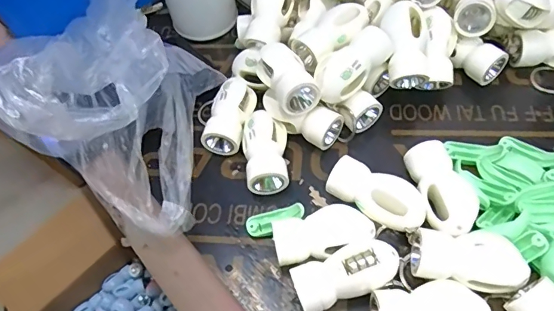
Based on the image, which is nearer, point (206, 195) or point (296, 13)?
point (206, 195)

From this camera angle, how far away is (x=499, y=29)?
381 millimetres

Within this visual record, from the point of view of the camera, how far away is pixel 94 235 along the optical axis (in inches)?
35.19

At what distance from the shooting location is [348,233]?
11.45 inches

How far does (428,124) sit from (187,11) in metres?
0.238

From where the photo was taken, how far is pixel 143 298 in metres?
0.909

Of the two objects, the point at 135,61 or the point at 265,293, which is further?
the point at 265,293

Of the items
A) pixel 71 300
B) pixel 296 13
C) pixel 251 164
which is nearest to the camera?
pixel 251 164

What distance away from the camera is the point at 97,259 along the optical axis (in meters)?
0.897

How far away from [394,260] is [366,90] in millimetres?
140

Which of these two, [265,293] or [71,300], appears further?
[71,300]

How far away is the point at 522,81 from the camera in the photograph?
376mm

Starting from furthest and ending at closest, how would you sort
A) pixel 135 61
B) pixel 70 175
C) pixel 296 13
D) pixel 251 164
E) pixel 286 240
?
1. pixel 70 175
2. pixel 296 13
3. pixel 251 164
4. pixel 286 240
5. pixel 135 61

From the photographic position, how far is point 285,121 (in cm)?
34.0

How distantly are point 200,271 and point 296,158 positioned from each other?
0.369 feet

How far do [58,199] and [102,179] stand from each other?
979mm

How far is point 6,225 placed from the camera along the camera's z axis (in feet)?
3.712

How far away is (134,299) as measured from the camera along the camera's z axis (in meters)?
0.907

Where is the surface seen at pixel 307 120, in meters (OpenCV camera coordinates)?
(0.023, -0.026, 0.337)

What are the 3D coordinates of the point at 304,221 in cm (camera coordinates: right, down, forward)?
(1.8, 4.4, 29.8)

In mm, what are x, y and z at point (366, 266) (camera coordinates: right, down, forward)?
(53, 66, 267)

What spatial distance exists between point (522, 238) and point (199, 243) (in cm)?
21.2

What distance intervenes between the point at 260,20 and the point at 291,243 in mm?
188
